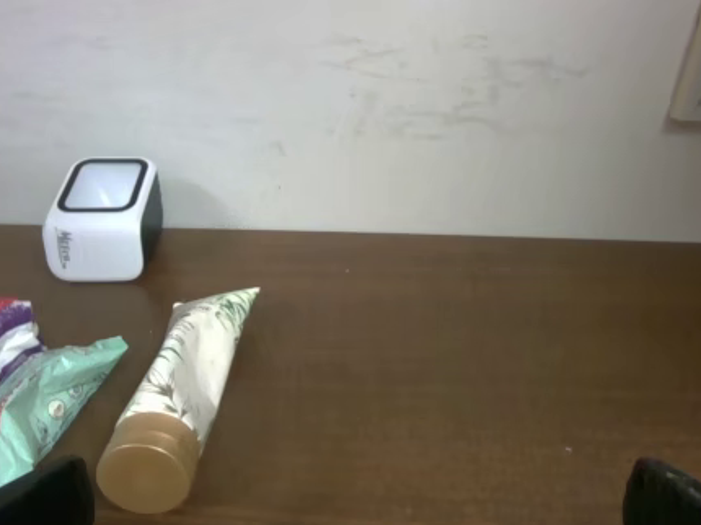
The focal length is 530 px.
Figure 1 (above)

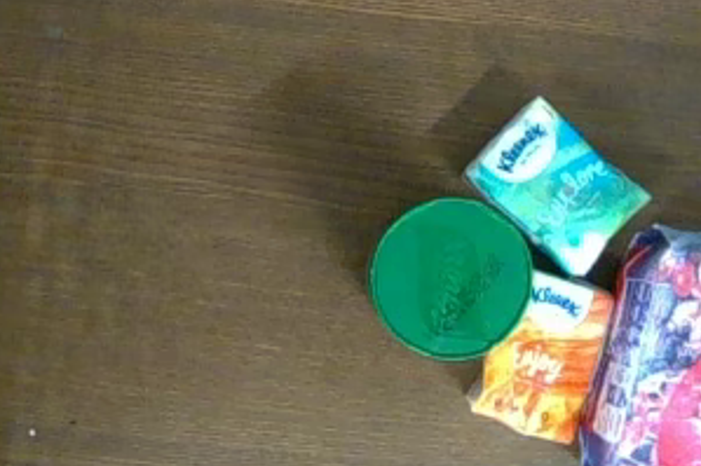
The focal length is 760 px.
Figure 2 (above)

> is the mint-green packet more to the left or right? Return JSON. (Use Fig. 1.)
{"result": "left"}
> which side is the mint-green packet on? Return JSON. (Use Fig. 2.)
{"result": "right"}
